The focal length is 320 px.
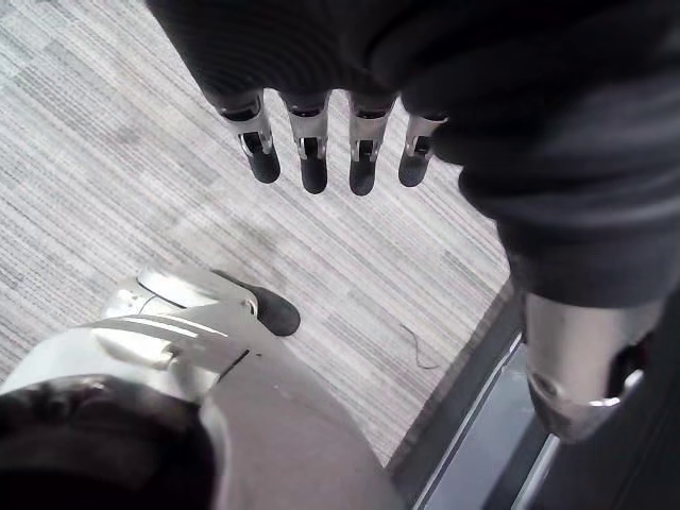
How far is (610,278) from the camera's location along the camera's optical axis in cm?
6.1

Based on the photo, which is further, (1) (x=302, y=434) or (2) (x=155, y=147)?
(2) (x=155, y=147)

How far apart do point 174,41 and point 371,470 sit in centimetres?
15.9

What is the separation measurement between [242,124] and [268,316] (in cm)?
47.8

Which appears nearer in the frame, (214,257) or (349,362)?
(214,257)

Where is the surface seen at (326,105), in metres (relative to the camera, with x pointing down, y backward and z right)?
(-0.066, -0.135, -0.010)

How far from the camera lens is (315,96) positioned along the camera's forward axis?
10.7 cm

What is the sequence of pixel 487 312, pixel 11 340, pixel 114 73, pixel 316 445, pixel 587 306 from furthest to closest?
pixel 487 312, pixel 114 73, pixel 11 340, pixel 316 445, pixel 587 306

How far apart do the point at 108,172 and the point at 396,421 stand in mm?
668

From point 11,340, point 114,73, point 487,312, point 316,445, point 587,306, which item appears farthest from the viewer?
point 487,312

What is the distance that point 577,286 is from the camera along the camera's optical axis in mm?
65

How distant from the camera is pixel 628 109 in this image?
0.046m

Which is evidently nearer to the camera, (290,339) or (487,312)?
(290,339)

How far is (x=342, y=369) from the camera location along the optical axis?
0.604 m

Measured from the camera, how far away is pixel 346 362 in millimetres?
606

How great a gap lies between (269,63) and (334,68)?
16 mm

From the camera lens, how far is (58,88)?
1.699 feet

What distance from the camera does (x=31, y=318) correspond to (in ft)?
1.614

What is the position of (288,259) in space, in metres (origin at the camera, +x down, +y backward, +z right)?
(-0.008, -0.593, -0.113)

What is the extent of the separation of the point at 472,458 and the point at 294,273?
420 millimetres

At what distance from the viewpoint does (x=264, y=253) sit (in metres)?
0.583

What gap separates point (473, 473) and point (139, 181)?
71.7 cm

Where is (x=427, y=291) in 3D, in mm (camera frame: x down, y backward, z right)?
(56, -650, 157)
